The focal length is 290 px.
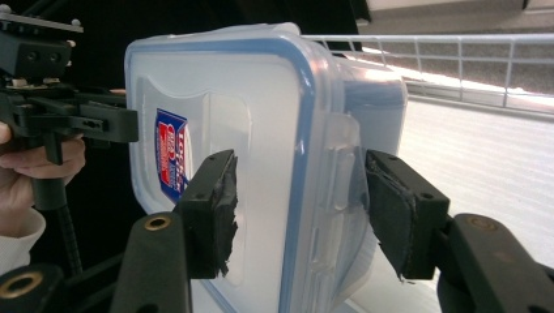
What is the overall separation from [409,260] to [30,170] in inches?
12.15

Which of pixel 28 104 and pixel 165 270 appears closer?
pixel 165 270

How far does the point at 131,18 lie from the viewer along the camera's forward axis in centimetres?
106.5

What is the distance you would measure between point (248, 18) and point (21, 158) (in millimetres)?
1374

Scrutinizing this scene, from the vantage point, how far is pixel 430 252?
7.3cm

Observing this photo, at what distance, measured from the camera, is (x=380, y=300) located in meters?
0.312

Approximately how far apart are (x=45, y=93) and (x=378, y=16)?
1882mm

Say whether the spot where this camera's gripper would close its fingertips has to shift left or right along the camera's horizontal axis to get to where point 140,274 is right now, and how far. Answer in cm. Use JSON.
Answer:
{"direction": "left", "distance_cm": 3.2}

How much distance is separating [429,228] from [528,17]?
1669 mm

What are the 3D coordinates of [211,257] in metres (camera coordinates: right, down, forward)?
(-0.016, 0.025, 0.070)

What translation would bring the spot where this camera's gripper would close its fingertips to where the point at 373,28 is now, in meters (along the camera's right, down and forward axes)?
(0.582, -0.793, 1.619)

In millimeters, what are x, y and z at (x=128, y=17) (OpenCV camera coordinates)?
(-555, -522, 1059)

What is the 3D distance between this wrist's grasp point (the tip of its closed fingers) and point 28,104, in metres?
0.196

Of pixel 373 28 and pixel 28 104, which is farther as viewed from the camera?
pixel 373 28

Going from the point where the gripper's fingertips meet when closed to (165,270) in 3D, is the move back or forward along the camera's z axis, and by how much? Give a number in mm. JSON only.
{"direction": "back", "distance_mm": 62}

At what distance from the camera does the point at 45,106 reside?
19.2 cm

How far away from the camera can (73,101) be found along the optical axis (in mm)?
223

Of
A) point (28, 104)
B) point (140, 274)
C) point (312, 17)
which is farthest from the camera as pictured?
point (312, 17)

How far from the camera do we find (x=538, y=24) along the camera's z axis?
1185mm

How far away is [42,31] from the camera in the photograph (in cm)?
24.1

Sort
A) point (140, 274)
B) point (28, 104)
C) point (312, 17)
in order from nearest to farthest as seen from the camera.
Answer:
1. point (140, 274)
2. point (28, 104)
3. point (312, 17)

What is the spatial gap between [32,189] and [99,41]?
37.36 inches

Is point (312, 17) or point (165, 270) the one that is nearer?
point (165, 270)

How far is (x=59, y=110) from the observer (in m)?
0.188

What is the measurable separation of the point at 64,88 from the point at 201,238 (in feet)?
0.806

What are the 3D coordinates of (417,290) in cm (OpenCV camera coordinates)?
(15.1, 14.4, 30.1)

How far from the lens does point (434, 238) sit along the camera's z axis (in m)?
0.071
